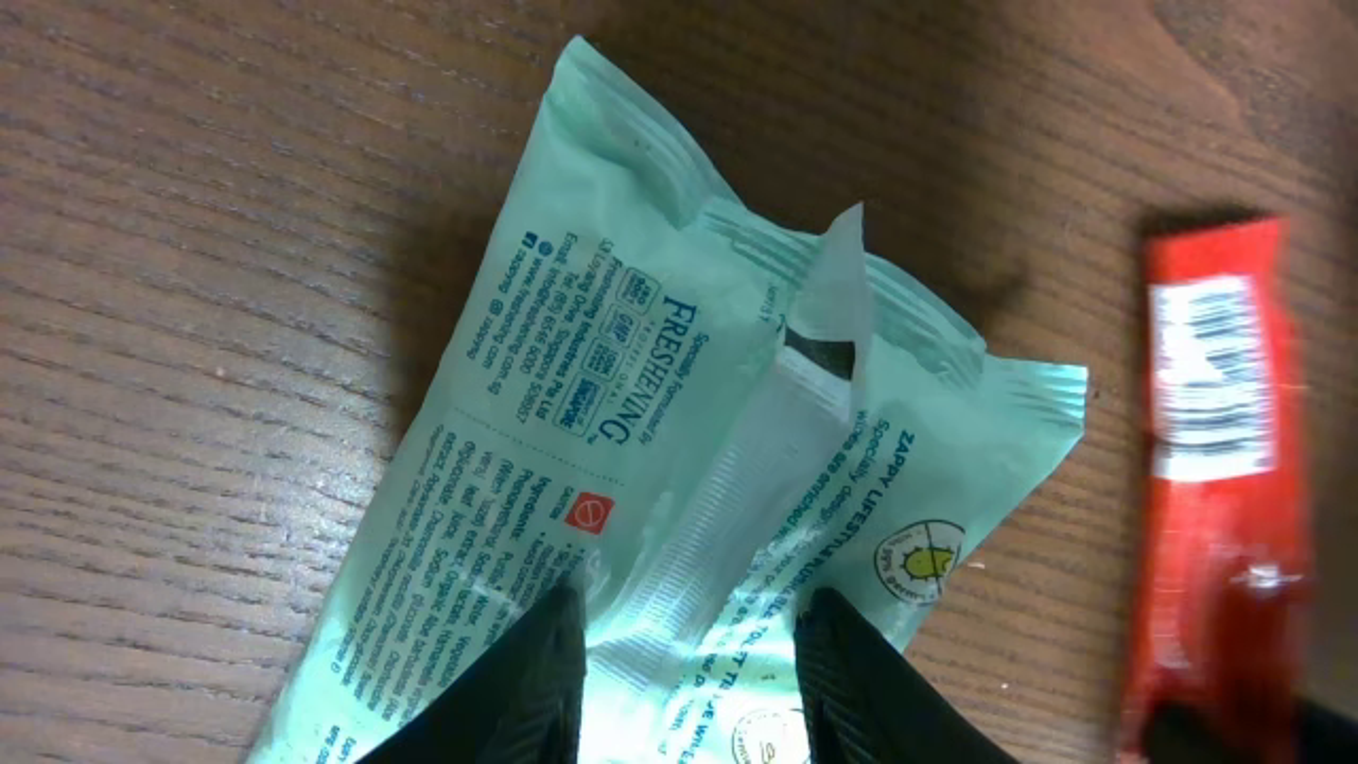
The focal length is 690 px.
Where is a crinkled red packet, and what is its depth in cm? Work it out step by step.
Pixel: (1227, 548)
Opposite edges: (1152, 487), (1304, 496)
Apparent span = √((1304 − 1152)² + (496 − 487)²) = 152 px
Actual span ≈ 2.6 cm
Depth = focal length × actual span ÷ apparent span = 690 × 2.6 ÷ 152 = 11.8 cm
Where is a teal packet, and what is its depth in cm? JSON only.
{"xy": [701, 368], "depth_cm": 8.9}
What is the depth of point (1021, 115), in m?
0.106
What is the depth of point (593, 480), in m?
0.090
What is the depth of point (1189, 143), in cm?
11.2
